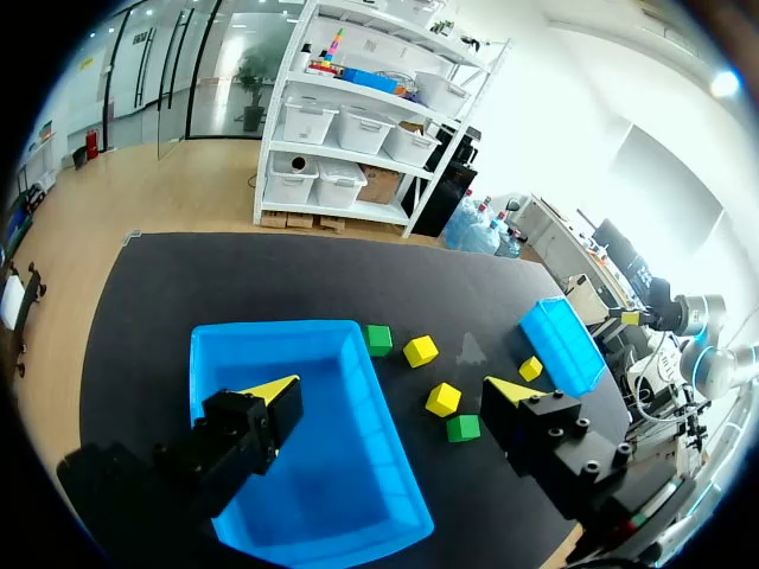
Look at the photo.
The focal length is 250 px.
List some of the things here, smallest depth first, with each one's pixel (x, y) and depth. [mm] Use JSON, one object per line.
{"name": "green cube", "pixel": [461, 428], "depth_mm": 261}
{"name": "yellow cube", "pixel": [442, 401], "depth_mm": 278}
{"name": "green cube", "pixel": [377, 338], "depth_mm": 309}
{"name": "yellow cube", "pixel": [419, 351], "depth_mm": 315}
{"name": "large blue plastic tray", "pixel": [573, 360], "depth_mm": 375}
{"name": "yellow cube", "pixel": [531, 368], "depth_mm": 381}
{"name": "white plastic storage bin", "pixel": [307, 120], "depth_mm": 1024}
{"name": "white plastic storage bin", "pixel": [438, 93], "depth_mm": 1089}
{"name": "white plastic storage bin", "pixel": [361, 130], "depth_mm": 1163}
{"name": "white metal shelf", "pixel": [330, 147], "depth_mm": 1172}
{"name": "white metal shelf", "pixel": [438, 116], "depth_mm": 1194}
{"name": "white plastic storage bin", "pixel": [285, 185], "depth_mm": 1274}
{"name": "white plastic storage bin", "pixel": [404, 146], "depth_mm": 1309}
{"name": "white plastic storage bin", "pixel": [339, 184], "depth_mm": 1381}
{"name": "cardboard box", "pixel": [382, 186], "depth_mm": 1636}
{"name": "large plastic water bottle", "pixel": [484, 238], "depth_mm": 1664}
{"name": "white metal shelf", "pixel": [393, 212], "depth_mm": 1752}

